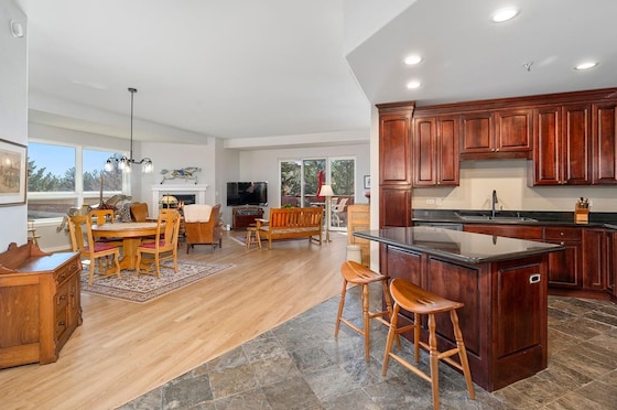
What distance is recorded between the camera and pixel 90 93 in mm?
4681

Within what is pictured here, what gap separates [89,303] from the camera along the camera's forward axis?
138 inches

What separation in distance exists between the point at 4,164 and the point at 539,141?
5.44 meters

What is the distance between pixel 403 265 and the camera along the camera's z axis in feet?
8.57

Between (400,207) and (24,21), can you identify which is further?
(400,207)

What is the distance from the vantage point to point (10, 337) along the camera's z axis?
2203 mm

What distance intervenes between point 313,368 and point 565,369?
175 centimetres

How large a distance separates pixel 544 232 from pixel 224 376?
3.74 m

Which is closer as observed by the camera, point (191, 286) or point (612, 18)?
point (612, 18)

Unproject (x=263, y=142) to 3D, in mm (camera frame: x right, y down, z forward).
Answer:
(-1310, -1834, 8912)

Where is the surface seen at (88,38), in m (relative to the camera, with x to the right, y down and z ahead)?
(-2.17, -1.65, 2.94)

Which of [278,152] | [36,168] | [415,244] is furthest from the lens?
[278,152]

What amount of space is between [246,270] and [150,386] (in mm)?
2929

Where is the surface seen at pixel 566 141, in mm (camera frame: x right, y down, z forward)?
(3134, -777, 3772)

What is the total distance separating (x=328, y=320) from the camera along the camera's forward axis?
3.08m

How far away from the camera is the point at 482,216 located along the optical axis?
14.1 feet

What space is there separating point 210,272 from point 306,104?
330 cm

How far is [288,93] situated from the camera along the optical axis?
4815 millimetres

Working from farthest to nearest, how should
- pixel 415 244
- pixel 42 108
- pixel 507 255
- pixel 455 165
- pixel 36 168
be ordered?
1. pixel 36 168
2. pixel 42 108
3. pixel 455 165
4. pixel 415 244
5. pixel 507 255

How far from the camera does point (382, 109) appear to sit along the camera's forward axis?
4.23 metres

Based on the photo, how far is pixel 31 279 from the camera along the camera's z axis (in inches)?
87.2

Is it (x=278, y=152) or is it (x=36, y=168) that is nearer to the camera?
(x=36, y=168)

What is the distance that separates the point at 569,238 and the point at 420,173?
5.84 ft
